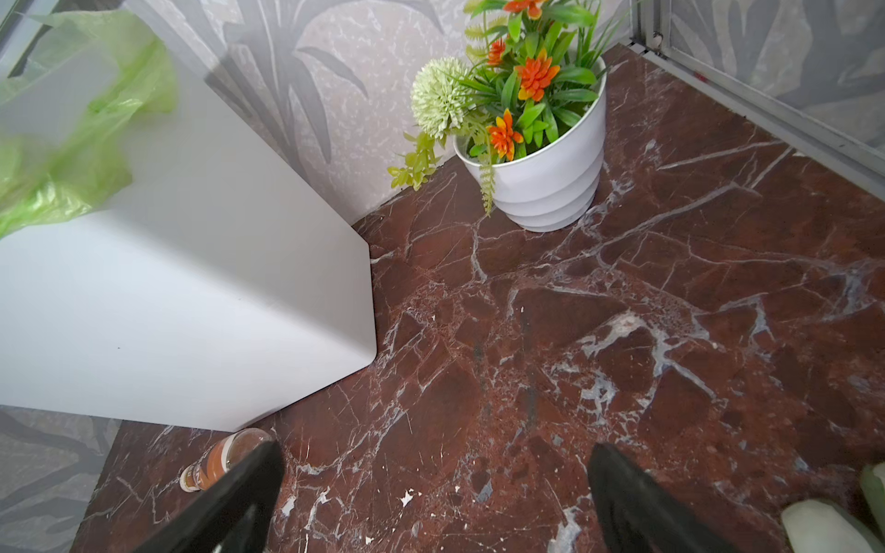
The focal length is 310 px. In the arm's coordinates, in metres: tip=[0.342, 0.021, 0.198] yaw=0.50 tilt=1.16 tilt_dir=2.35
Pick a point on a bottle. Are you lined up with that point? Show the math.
Bottle: pixel (228, 452)
Going straight down, the gripper lands at: (565, 489)
Error right in the image ≈ -0.329 m
Error up in the image ≈ 0.040 m
Image right, in the arm's axes = (cos(yaw), sin(yaw)) = (cos(0.50), sin(0.50)) = (0.878, 0.479)
Image up, in the arm's axes = (-sin(yaw), cos(yaw)) = (-0.479, 0.878)
Move = error right · image right + error up · image up = -0.329 · (0.878, 0.479) + 0.040 · (-0.479, 0.878) = (-0.308, -0.122) m
Target = tip + move = (0.342, 0.021) + (-0.308, -0.122) = (0.034, -0.101) m
Length of the move = √((-0.308)² + (-0.122)²) = 0.331 m
Lined up (within 0.02 m)? 0.331 ≥ 0.02, so no
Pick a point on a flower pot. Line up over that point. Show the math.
Flower pot: pixel (545, 185)
Going straight down, the gripper lands at: (565, 489)
Error right in the image ≈ 0.050 m (measured parallel to the ground, though from here the point appears left of the landing spot)
Error up in the image ≈ 0.196 m
Image right, in the arm's axes = (cos(yaw), sin(yaw)) = (cos(0.50), sin(0.50)) = (0.878, 0.479)
Image up, in the arm's axes = (-sin(yaw), cos(yaw)) = (-0.479, 0.878)
Move = error right · image right + error up · image up = 0.050 · (0.878, 0.479) + 0.196 · (-0.479, 0.878) = (-0.050, 0.196) m
Target = tip + move = (0.342, 0.021) + (-0.050, 0.196) = (0.292, 0.217) m
Length of the move = √((-0.050)² + 0.196²) = 0.202 m
Already lined up (within 0.02 m)? 0.202 ≥ 0.02, so no
